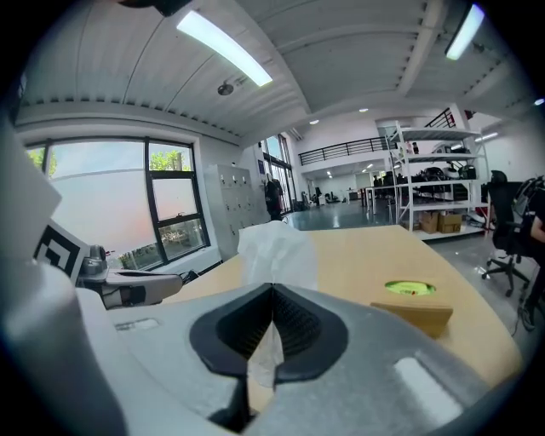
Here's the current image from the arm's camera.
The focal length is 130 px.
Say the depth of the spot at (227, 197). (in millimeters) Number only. 2063
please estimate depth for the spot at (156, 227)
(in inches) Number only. 61.7
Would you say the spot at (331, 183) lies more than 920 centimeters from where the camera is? no
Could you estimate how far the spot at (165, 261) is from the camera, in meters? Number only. 1.627
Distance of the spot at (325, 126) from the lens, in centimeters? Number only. 388.6
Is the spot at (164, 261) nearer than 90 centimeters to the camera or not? no
